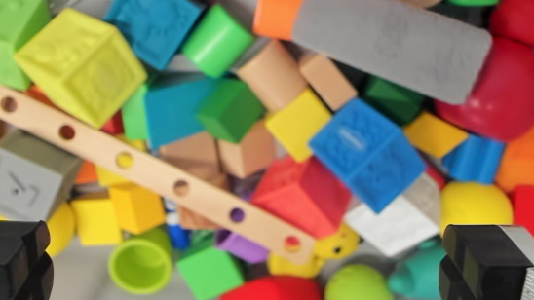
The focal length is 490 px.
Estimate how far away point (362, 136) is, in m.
0.354
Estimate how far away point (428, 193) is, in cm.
40.1
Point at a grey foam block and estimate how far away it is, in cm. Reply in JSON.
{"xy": [393, 37], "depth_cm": 33.6}
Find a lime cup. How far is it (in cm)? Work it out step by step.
Pixel: (140, 265)
Endpoints: (110, 275), (171, 255)
Size in the image = sqrt((171 - 110)^2 + (275 - 255)^2) = 64 px
Real size ≈ 5.6 cm
Distance = focal length * real size / size in the image = 490 * 5.6 / 64 = 42.9 cm
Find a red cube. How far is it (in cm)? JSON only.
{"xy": [302, 194], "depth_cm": 37.5}
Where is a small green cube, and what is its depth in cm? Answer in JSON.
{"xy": [208, 273], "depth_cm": 43.7}
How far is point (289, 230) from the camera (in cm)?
38.9
